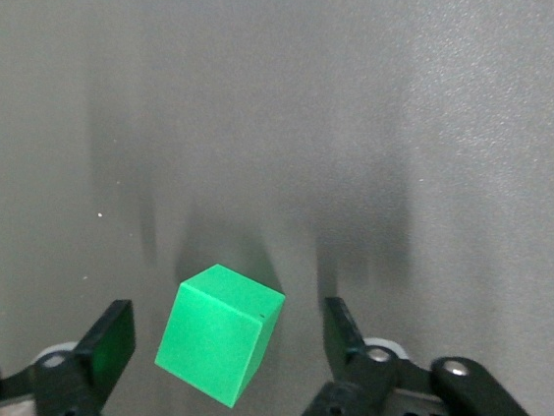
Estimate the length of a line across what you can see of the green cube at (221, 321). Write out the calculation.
Physical span ~ 4.7 cm
Edges: (192, 385), (243, 275)
Span in the image = sqrt((243 - 192)**2 + (385 - 275)**2) = 121 px
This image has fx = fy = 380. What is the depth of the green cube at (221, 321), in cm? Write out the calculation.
Depth = focal length * physical span / span in the image = 380 * 4.7 / 121 = 14.8 cm
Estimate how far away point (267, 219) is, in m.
0.168
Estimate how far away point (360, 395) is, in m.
0.086
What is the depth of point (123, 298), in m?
0.191
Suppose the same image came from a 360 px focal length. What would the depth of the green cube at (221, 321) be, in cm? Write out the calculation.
Depth = focal length * physical span / span in the image = 360 * 4.7 / 121 = 14.0 cm
